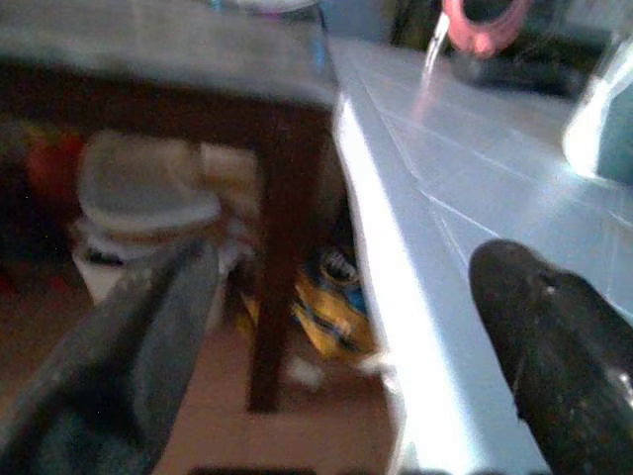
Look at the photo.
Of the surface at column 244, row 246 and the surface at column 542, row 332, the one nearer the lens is the surface at column 542, row 332.
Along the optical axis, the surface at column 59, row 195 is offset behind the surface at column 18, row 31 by 57.9 cm.
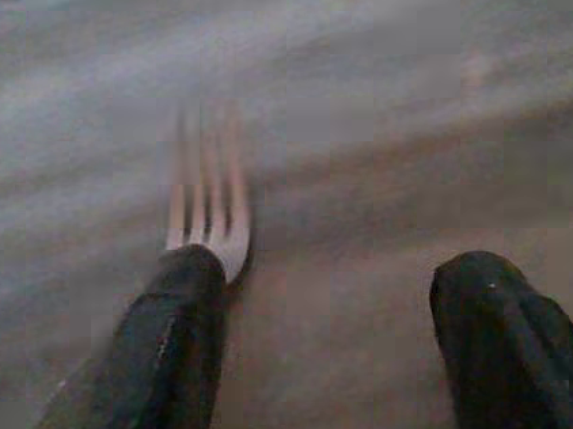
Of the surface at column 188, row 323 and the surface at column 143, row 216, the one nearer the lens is the surface at column 188, row 323.
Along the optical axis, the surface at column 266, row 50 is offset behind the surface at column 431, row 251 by 8.8 cm.
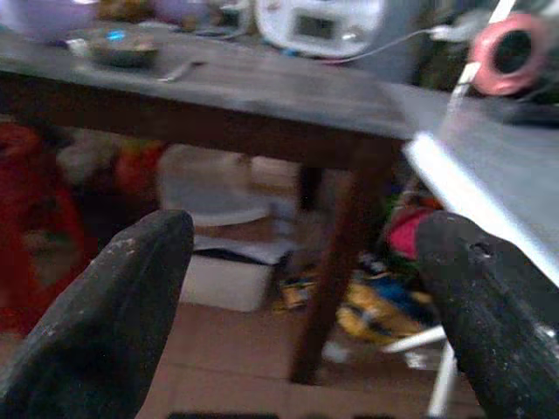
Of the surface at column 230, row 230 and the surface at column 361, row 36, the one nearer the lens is the surface at column 361, row 36.
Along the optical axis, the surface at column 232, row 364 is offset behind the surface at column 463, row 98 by 18.8 cm.
